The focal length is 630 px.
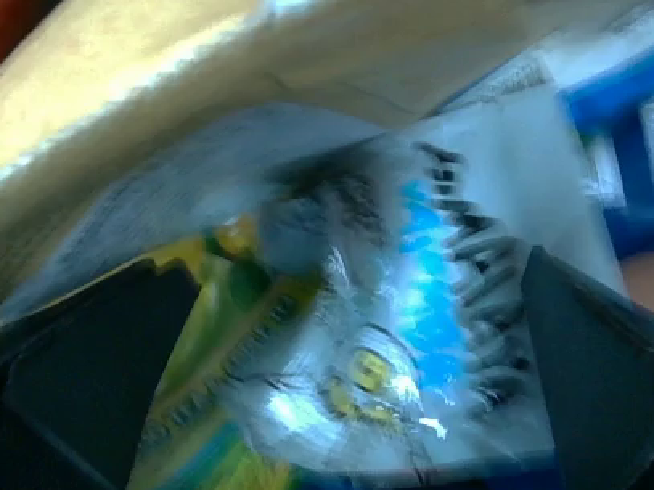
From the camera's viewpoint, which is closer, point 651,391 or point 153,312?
point 651,391

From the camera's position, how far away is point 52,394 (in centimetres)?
9.7

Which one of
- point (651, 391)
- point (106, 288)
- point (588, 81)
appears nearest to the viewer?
point (651, 391)

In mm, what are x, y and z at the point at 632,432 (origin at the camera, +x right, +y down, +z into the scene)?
(42, 26, 85)

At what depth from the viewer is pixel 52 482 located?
0.323 ft

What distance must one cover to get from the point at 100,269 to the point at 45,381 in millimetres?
49

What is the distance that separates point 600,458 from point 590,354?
16 mm

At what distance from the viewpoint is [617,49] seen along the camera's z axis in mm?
162

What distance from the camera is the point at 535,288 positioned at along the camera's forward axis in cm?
13.5

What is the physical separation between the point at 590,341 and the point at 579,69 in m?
0.096

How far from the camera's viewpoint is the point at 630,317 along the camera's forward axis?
0.317 ft

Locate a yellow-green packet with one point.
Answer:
[198, 466]

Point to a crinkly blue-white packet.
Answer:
(399, 291)

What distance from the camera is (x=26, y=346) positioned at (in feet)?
0.310

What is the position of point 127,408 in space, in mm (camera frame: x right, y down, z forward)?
(-38, 31, 126)

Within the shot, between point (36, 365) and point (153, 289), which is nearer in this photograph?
point (36, 365)

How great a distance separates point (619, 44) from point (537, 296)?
0.080 metres

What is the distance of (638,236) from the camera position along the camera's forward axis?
171mm

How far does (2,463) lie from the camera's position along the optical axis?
86 mm
